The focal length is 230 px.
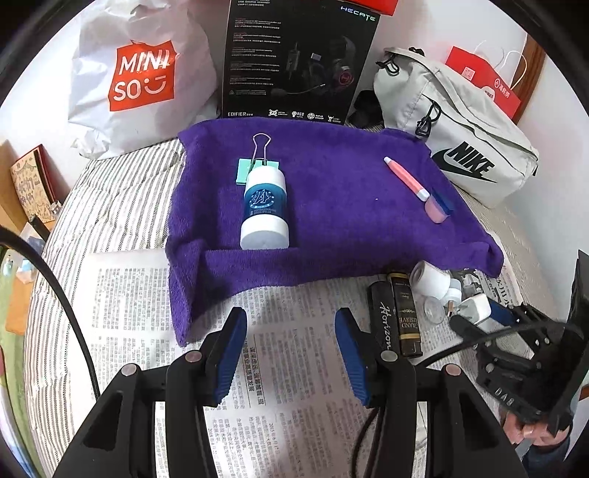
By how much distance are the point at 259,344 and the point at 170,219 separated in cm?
10.9

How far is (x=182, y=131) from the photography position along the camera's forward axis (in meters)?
0.225

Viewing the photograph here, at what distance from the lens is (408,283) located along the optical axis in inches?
7.09

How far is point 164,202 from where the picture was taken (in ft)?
0.659

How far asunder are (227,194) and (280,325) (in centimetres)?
13.4

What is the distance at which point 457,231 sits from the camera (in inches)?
9.42

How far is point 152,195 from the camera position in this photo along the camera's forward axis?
0.670 feet

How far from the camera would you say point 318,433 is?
114mm

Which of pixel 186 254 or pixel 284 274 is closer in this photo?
pixel 186 254

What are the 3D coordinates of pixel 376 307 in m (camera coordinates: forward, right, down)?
(0.163, 0.067, 0.040)

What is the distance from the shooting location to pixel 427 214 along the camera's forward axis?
24.5 centimetres

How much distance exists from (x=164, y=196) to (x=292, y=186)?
0.137 meters

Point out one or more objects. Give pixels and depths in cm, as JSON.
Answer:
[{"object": "bed", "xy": [122, 198], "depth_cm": 19.5}, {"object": "purple towel", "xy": [331, 220], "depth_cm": 21.1}]

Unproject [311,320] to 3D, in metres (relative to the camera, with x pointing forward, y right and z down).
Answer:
(0.161, 0.015, 0.048)

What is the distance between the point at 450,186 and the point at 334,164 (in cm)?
17.2

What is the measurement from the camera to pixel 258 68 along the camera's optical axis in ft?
0.774

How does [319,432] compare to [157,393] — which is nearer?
[157,393]

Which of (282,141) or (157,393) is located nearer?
(157,393)
